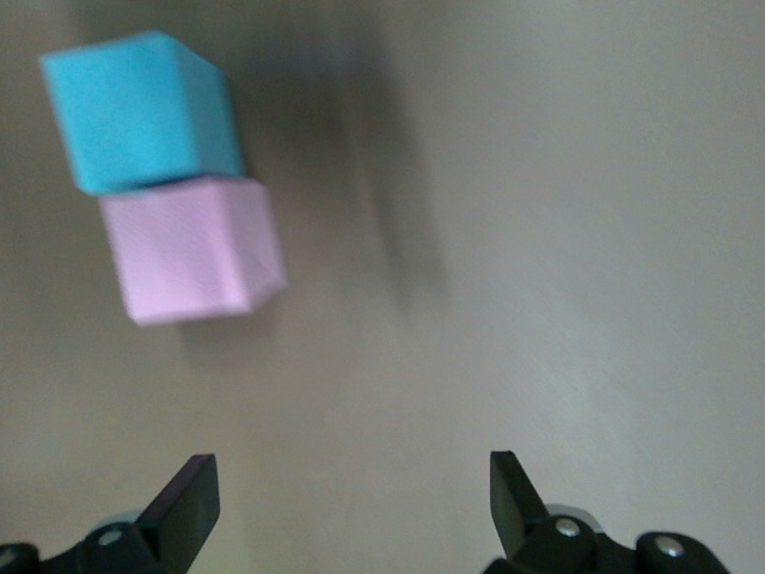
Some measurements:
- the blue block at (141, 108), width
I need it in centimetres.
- About 8.4 centimetres
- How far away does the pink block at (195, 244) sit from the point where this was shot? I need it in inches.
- About 8.4 inches
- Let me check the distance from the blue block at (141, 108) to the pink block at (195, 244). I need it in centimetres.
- About 6.7 centimetres
